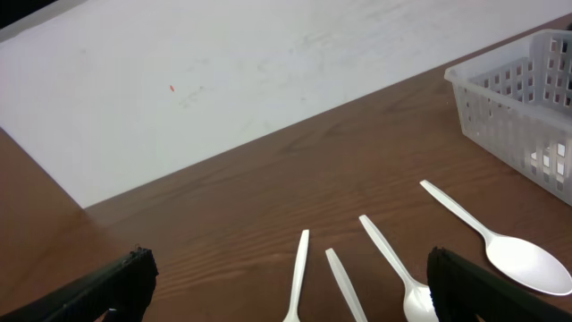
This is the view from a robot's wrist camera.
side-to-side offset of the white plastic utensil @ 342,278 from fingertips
right by 5 centimeters
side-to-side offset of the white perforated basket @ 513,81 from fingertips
right by 28 centimeters
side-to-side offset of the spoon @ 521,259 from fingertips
right by 18 centimeters
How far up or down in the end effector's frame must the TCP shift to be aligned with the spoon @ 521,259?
down by 9 centimeters
